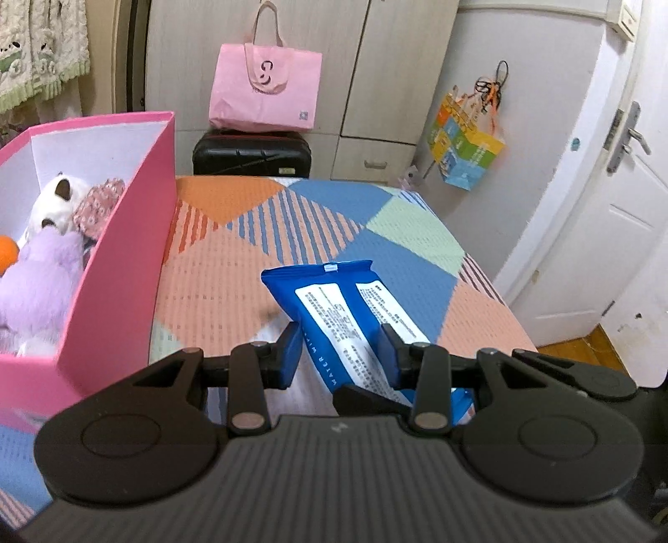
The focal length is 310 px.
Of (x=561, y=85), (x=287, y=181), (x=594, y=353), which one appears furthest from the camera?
(x=594, y=353)

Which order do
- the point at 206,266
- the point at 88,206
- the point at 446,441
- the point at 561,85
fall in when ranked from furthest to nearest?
1. the point at 561,85
2. the point at 206,266
3. the point at 88,206
4. the point at 446,441

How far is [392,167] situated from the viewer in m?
1.265

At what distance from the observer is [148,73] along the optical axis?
733mm

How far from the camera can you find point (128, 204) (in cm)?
15.2

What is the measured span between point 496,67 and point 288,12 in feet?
2.222

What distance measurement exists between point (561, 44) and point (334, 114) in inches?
31.54

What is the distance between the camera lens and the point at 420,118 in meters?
1.138

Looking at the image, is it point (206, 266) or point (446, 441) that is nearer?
point (446, 441)

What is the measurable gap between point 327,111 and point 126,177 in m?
0.872

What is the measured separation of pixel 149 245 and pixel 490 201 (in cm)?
88.6

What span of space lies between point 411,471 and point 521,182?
33.94 inches

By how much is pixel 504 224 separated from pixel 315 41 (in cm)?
81.8

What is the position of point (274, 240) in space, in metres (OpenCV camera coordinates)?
(-0.065, -0.018, 0.319)

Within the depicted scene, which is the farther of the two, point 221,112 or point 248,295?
point 221,112

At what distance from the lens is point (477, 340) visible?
0.267 m

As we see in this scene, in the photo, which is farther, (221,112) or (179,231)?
(221,112)

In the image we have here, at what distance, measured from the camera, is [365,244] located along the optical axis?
1.139 ft

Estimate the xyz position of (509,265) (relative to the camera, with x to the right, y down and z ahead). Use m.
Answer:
(0.493, 0.023, 0.796)

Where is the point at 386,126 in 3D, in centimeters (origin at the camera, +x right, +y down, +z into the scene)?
(19.0, -50.9, 112.5)

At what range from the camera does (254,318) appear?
0.239 metres

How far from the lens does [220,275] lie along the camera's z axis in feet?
0.868

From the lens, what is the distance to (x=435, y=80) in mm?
1034
